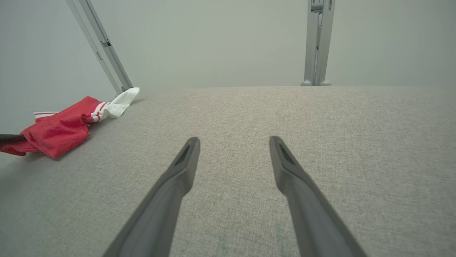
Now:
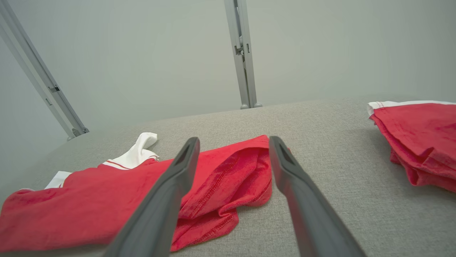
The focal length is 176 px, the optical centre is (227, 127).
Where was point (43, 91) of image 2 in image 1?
[96, 45]
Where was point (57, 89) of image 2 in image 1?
[108, 44]
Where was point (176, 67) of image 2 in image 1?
[231, 26]
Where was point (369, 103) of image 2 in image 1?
out of view
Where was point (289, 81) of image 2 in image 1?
[379, 57]
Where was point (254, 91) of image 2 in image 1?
[324, 65]
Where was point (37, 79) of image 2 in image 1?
[89, 31]
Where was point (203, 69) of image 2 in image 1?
[263, 30]
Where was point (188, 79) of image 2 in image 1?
[243, 42]
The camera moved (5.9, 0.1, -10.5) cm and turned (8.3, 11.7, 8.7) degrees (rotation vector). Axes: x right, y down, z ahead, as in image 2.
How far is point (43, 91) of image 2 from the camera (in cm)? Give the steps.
In image 1: (96, 45)
Lens distortion: too large to triangulate
Depth: about 82.4 cm
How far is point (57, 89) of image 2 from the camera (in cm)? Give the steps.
In image 1: (108, 44)
Lens distortion: too large to triangulate
Depth: about 91.2 cm
